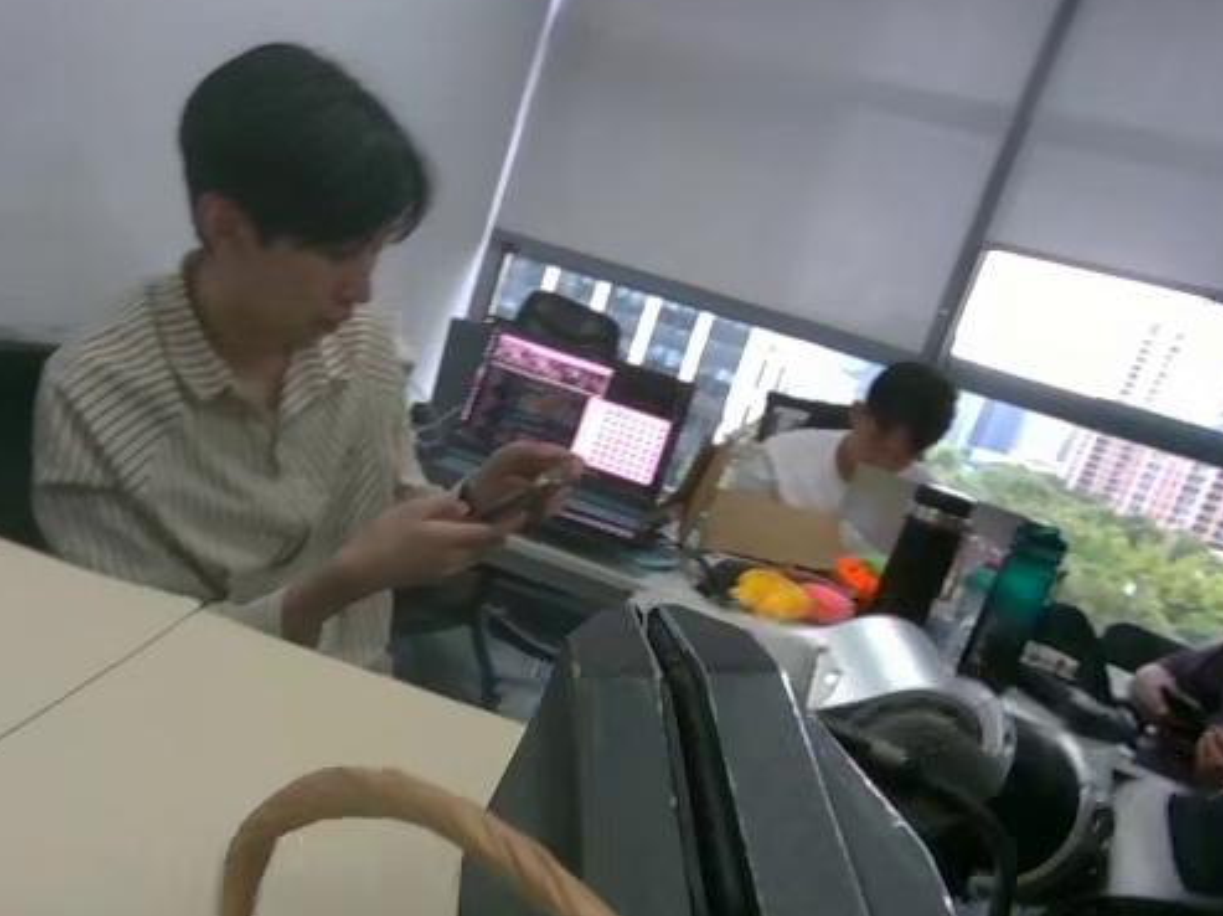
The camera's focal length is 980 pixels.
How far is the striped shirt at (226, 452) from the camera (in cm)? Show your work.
Actual size ≈ 39.6 cm
Opposite edges: (39, 416), (414, 490)
Size in pixels = √((414 − 39)² + (490 − 416)²) = 382 px
Distance from the camera = focal length × actual size ÷ size in pixels = 980 × 39.6 ÷ 382 = 101.6 cm
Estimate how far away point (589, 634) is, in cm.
8.1
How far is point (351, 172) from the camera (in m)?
0.82
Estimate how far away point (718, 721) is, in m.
0.07
